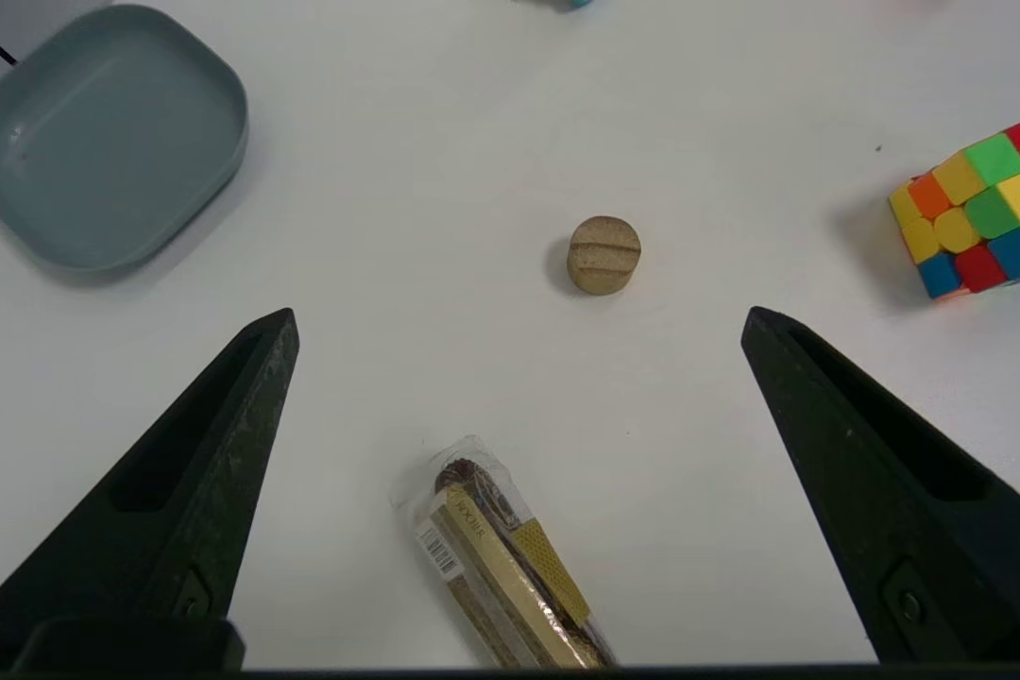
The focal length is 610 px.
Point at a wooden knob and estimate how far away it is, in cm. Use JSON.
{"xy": [606, 246], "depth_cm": 27.5}
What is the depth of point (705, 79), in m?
0.316
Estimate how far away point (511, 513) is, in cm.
24.5
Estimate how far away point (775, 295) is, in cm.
28.5
